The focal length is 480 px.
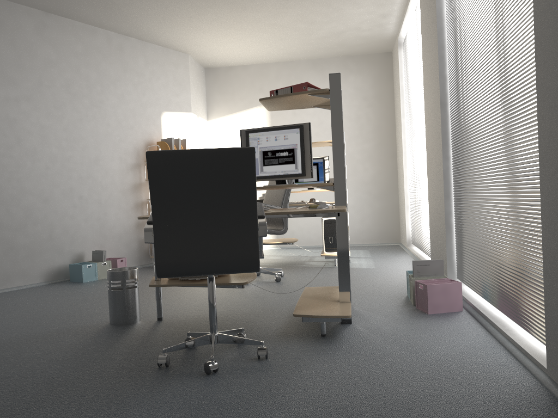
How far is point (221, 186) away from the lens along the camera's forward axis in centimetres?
221

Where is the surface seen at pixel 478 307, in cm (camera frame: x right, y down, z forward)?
(126, 63, 306)

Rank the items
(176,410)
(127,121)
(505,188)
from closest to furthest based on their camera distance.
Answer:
1. (176,410)
2. (505,188)
3. (127,121)

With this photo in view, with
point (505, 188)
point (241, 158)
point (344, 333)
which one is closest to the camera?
point (241, 158)

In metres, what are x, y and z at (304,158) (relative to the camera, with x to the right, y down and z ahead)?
(0.18, -0.34, 3.27)

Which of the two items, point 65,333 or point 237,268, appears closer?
point 237,268

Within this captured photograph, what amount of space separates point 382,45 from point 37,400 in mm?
6554

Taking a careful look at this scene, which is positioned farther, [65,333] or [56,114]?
[56,114]

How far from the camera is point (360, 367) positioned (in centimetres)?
225

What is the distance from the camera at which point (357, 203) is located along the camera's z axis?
760 cm

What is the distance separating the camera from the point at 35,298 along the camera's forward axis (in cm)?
443

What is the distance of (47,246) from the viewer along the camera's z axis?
527 cm

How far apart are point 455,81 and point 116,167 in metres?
4.14

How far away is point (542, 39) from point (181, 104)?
18.7 ft

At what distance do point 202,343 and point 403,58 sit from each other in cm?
544

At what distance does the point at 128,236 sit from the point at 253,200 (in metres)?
4.31

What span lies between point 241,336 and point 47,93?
4020mm

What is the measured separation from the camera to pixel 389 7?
5.69 meters

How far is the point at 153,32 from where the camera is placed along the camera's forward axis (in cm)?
614

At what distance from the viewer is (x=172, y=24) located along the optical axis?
5891mm

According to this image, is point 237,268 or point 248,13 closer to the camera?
point 237,268

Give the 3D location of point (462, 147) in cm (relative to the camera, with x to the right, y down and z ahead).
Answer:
(134, -45, 352)

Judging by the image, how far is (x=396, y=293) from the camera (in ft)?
12.7
